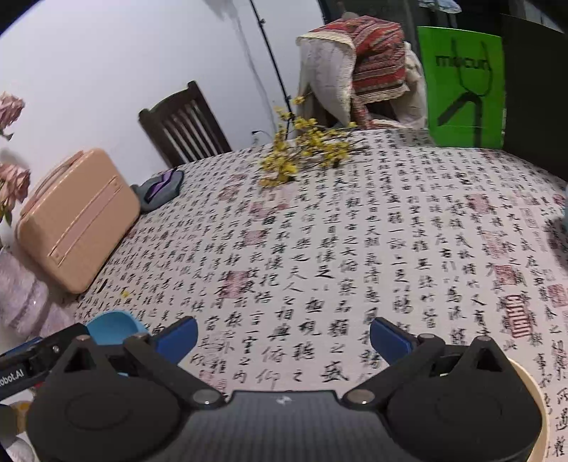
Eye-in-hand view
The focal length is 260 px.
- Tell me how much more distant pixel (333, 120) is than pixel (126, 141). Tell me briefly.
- Depth difference is 376 mm.
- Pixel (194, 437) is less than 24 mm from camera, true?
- no
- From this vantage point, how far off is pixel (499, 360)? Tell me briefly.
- Around 62 mm.
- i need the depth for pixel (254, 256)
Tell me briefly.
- The camera is 413 mm from pixel (254, 256).
